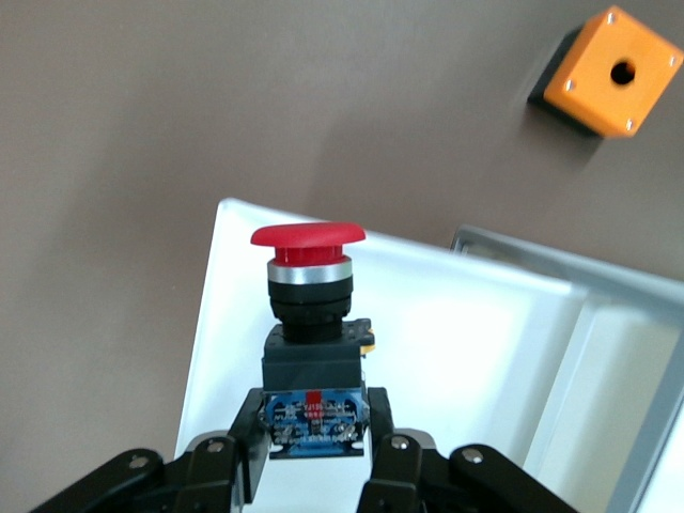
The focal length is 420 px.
**closer to camera: pixel (65, 327) or pixel (310, 403)?**
Pixel (310, 403).

**Checking: how far is pixel (368, 52) from my camera right now?**
About 38.9 cm.

**the depth at pixel (274, 416)?**
About 13.9 cm.

**Please determine how far apart pixel (67, 44) and pixel (389, 90) are.**
About 30.1 cm.

